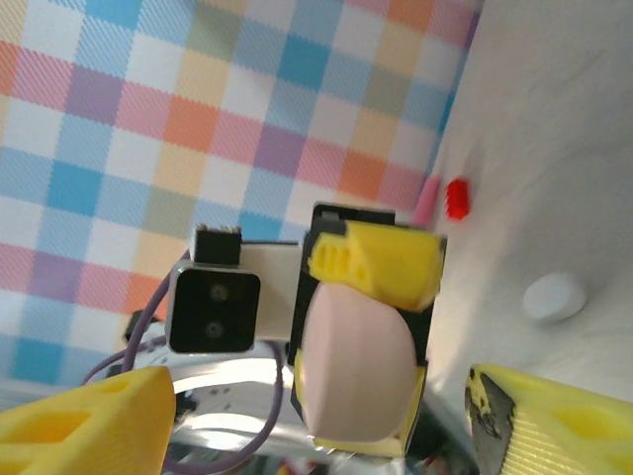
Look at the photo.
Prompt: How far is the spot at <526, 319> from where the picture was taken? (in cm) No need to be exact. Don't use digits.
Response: forty-four centimetres

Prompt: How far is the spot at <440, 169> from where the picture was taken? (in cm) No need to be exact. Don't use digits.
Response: seventy-three centimetres

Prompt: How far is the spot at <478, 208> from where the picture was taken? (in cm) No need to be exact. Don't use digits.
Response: fifty-eight centimetres

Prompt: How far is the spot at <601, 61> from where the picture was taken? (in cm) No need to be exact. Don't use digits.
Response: forty-three centimetres

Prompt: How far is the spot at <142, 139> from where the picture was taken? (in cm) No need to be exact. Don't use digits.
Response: seventy-three centimetres

